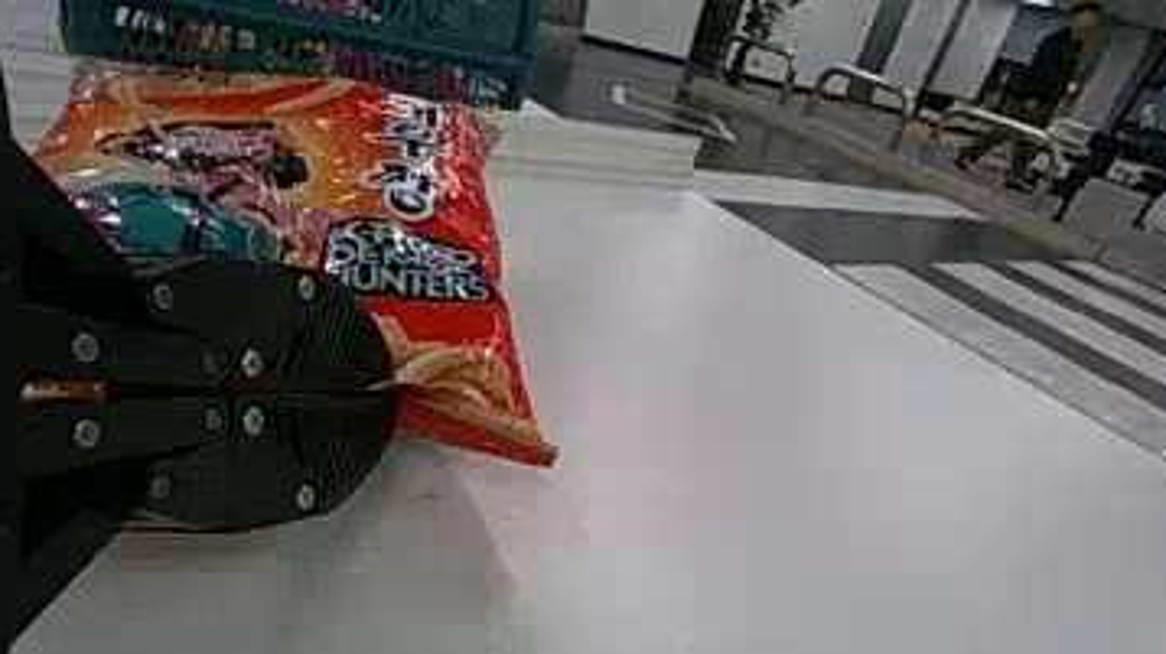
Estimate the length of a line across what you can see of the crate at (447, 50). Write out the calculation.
True size ≈ 29.2 cm
Edges: (73, 53), (529, 53)
Size in pixels = 529 − 73 = 456 px
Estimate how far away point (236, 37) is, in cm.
44.3
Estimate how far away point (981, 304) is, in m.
3.492
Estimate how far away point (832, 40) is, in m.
11.465
